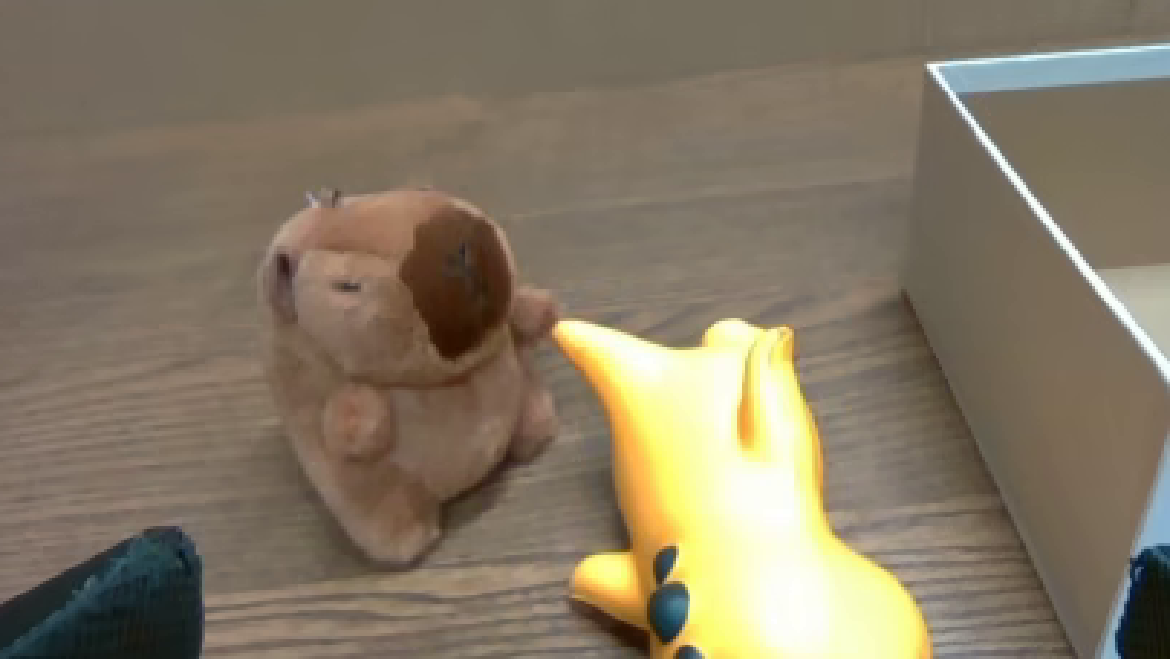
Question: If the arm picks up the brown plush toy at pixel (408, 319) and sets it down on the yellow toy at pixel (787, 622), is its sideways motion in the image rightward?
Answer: yes

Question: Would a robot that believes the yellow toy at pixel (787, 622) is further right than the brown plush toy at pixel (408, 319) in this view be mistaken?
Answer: no

